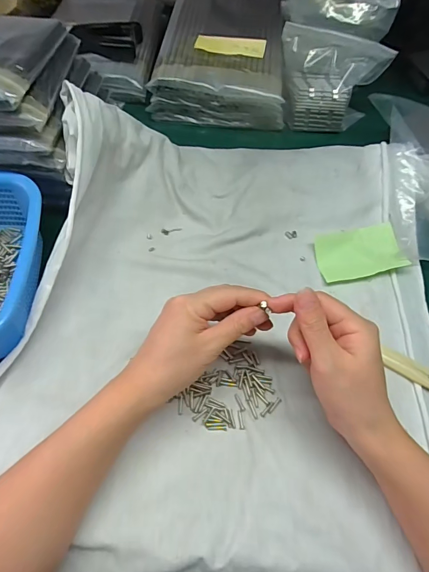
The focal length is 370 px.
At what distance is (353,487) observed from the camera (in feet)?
1.020

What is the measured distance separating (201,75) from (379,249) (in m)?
0.317

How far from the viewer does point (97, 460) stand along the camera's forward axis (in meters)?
0.267

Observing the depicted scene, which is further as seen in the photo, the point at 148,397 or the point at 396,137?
the point at 396,137

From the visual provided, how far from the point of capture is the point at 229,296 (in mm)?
290

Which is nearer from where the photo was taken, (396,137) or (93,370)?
(93,370)

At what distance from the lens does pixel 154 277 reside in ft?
1.364

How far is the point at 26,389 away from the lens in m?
0.341

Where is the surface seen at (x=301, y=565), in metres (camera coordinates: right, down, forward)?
(0.066, 0.213, 0.283)

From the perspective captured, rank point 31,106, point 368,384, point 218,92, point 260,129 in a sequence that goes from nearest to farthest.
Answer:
point 368,384
point 31,106
point 218,92
point 260,129

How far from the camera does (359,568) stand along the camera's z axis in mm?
282

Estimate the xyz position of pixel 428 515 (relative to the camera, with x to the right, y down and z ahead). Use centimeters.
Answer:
(14.6, 15.6, 25.3)

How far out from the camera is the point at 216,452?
0.323 meters

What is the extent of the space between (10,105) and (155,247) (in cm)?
19.2

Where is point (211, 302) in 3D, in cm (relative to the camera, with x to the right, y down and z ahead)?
(-0.2, 1.3, 28.6)

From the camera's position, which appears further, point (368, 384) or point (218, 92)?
point (218, 92)

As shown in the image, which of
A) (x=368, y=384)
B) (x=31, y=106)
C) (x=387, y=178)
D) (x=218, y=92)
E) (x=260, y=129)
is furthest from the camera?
(x=260, y=129)

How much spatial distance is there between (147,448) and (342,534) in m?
0.171

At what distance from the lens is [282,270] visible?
0.422 meters

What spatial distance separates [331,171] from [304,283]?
0.154 m

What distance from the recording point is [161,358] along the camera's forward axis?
10.79 inches

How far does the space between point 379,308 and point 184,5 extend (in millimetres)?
527

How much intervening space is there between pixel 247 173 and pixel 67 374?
0.312 m
